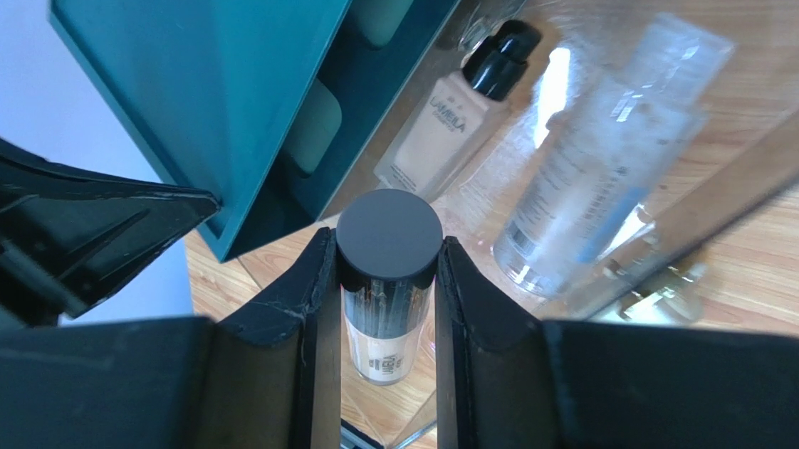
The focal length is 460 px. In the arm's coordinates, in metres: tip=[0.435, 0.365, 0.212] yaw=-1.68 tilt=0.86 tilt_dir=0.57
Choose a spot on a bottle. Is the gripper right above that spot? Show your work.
Bottle: at (460, 115)
Spot straight below the gripper: (570, 159)
Error right in the image ≈ -0.016 m
Error up in the image ≈ 0.035 m
Image right, in the arm's axes = (cos(yaw), sin(yaw)) = (cos(-1.68), sin(-1.68)) = (-0.109, -0.994)
Image up, in the arm's axes = (-sin(yaw), cos(yaw)) = (0.994, -0.109)
Move = error right × image right + error up × image up = -0.016 × (-0.109, -0.994) + 0.035 × (0.994, -0.109) = (0.037, 0.012) m
New position = tip + move = (0.435, 0.365) + (0.037, 0.012) = (0.472, 0.377) m
Distance to move = √(0.037² + 0.012²) = 0.039 m
Lined up (within 0.02 m)? 0.039 ≥ 0.02, so no
